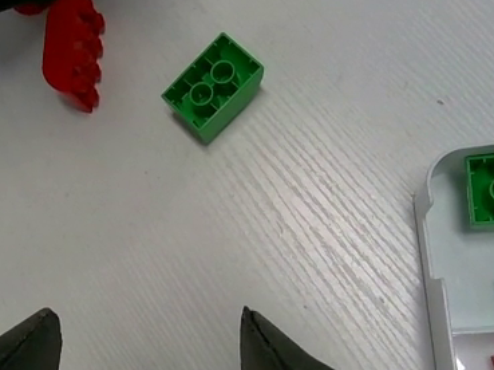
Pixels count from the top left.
Which horizontal side of the white tray at 463,262 does the robot's hand occupy in the photo?
=> Left
Hey, if I nudge the gripper 5 inches forward, are the fingertips going to end up short of the white tray at 463,262? Answer yes or no.
=> No
